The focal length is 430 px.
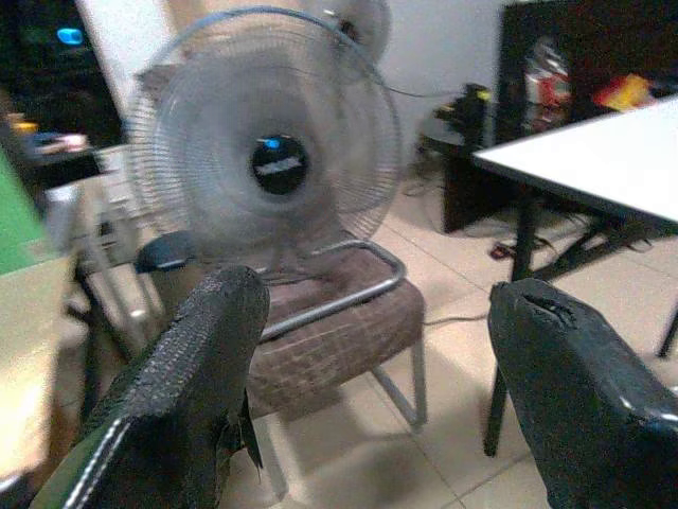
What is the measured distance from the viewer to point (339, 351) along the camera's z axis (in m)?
0.753

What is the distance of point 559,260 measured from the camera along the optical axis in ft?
2.364

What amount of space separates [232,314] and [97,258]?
2.940 feet

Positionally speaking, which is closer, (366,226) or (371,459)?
(366,226)

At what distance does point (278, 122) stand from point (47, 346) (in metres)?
0.420

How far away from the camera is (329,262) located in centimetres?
89.0

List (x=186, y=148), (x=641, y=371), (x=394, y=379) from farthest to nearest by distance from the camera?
(x=394, y=379)
(x=186, y=148)
(x=641, y=371)

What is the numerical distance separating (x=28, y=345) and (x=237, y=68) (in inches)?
17.51

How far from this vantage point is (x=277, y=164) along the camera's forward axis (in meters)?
0.649

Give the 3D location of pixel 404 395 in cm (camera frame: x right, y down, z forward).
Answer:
(15.6, 34.5, 106.2)

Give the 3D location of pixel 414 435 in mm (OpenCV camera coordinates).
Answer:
(166, 406, 969)

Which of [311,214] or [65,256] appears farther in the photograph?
[311,214]

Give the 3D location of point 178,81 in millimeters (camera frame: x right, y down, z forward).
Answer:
(-229, -244, 608)

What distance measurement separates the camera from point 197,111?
2.019 feet

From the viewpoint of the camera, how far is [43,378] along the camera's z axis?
12.51 inches

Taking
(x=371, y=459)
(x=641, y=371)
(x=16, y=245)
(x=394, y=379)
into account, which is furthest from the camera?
(x=394, y=379)

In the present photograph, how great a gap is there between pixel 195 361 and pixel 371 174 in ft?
2.230

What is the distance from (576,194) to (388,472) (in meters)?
0.687

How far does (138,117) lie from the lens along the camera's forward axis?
60.4 cm

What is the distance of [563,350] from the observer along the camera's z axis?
7.1 centimetres

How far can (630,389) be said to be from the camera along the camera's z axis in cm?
6.0

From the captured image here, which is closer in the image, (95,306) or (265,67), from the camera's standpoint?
(265,67)

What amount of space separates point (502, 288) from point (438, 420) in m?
0.988
